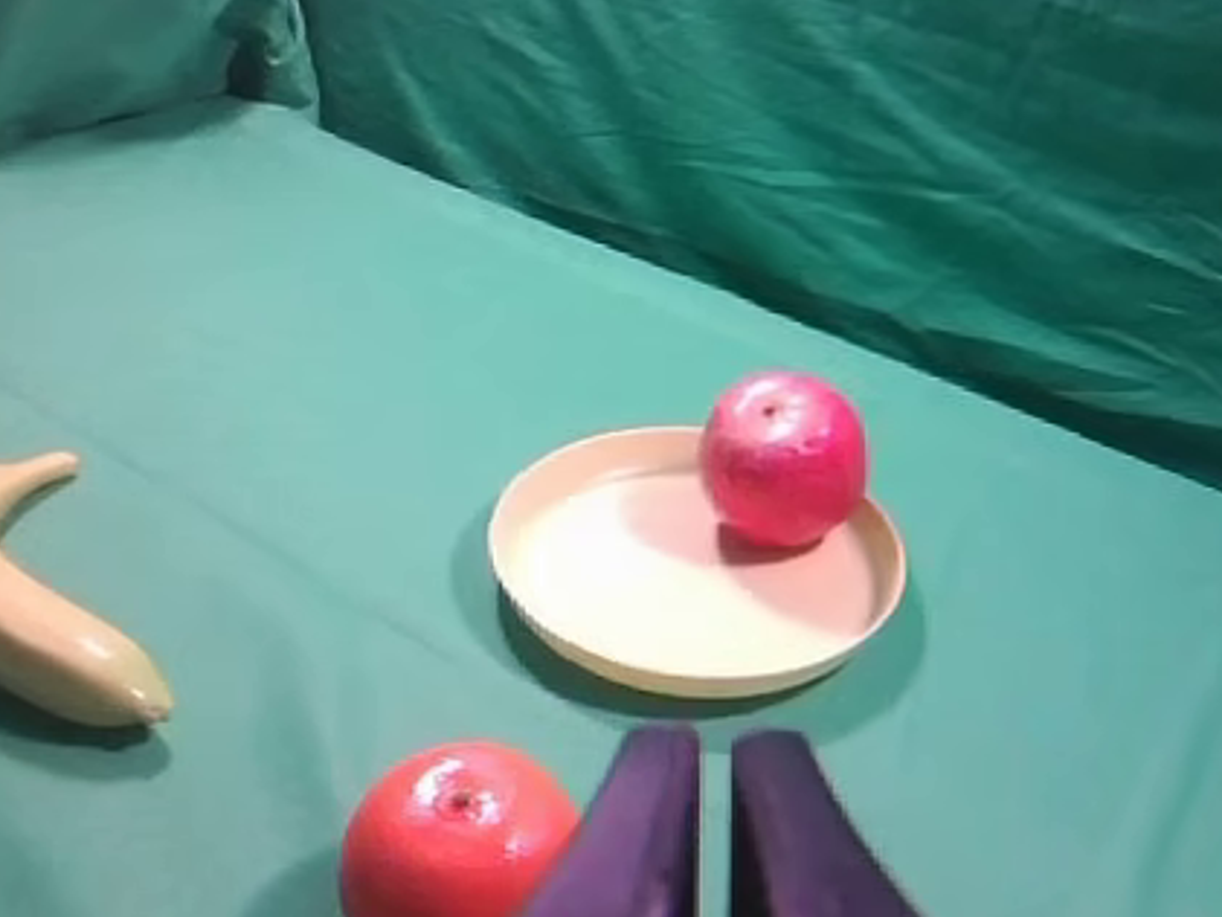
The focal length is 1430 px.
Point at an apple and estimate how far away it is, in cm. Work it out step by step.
Location: (785, 459)
Edge pixels: (785, 372), (785, 555)
Apparent size = 555 - 372 = 183 px
Physical size ≈ 8.6 cm
Depth = focal length * physical size / apparent size = 1430 * 8.6 / 183 = 67.2 cm
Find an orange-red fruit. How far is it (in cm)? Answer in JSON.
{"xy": [454, 851], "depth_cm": 42.8}
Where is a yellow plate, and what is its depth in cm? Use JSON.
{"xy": [648, 599], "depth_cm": 64.7}
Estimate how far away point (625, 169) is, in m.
0.960
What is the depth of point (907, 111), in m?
0.827
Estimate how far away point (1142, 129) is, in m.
0.752
